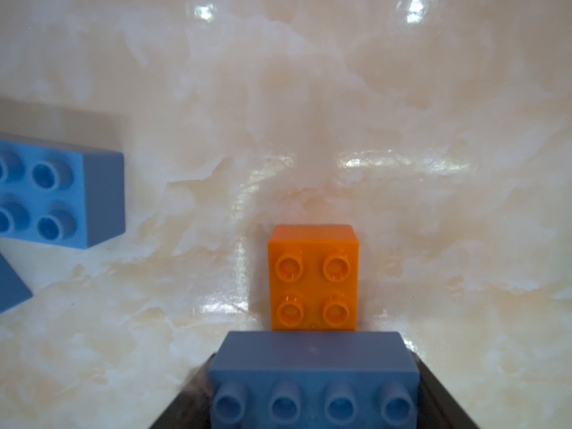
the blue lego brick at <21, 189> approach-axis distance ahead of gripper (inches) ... 0.7
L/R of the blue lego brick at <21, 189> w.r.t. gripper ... left
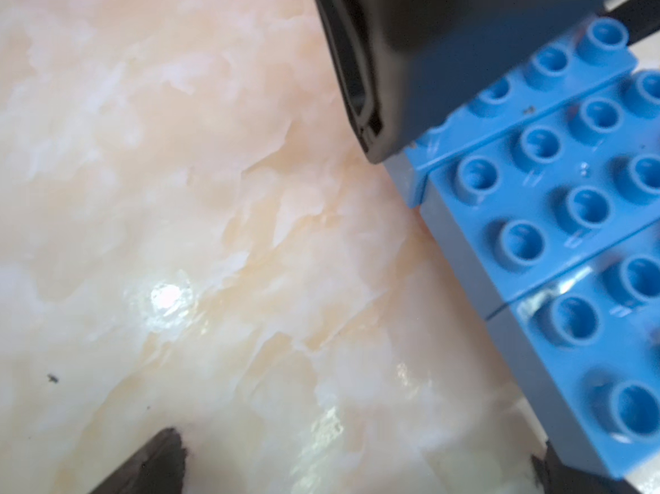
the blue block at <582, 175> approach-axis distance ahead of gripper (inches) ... 0.5
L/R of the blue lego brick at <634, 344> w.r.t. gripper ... right
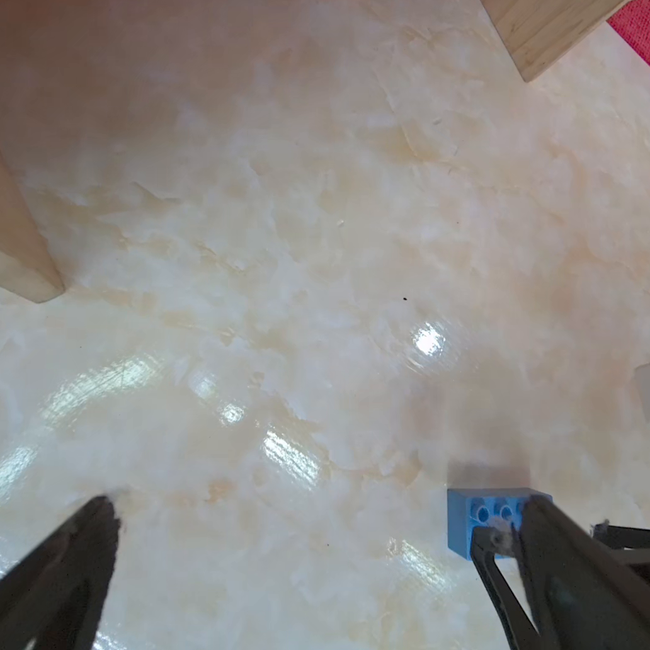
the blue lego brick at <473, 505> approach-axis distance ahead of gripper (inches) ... 3.7
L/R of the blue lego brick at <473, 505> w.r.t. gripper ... right
